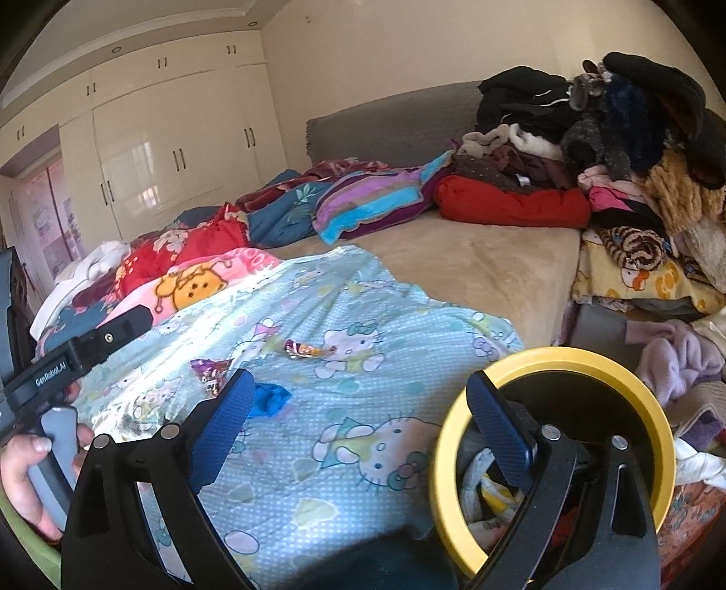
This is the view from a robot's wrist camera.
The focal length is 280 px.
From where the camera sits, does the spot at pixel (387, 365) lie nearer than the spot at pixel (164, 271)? yes
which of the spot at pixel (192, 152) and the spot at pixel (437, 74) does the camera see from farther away The spot at pixel (192, 152) is deeper.
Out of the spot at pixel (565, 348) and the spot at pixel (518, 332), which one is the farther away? Looks like the spot at pixel (518, 332).
